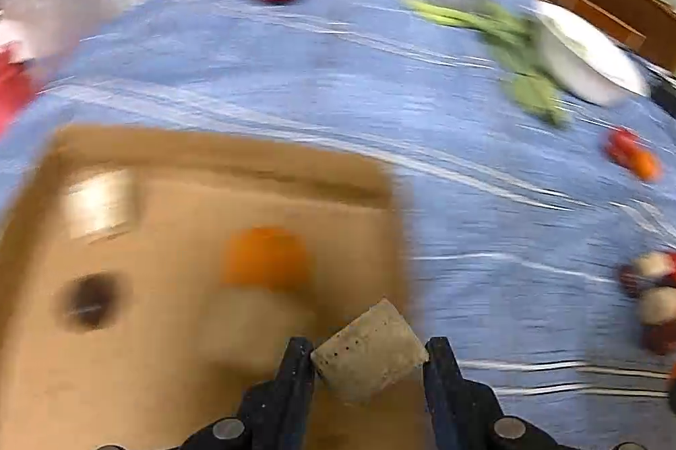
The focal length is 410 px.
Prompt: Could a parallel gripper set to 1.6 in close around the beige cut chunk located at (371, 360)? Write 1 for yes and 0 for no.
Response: 1

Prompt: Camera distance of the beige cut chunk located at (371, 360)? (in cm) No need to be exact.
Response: 11 cm

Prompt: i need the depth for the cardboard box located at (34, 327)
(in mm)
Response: 157 mm

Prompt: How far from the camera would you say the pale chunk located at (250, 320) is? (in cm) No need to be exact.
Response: 16 cm

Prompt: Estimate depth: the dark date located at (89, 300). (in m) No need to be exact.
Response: 0.16 m

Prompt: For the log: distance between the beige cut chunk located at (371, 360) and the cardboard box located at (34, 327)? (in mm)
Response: 178 mm

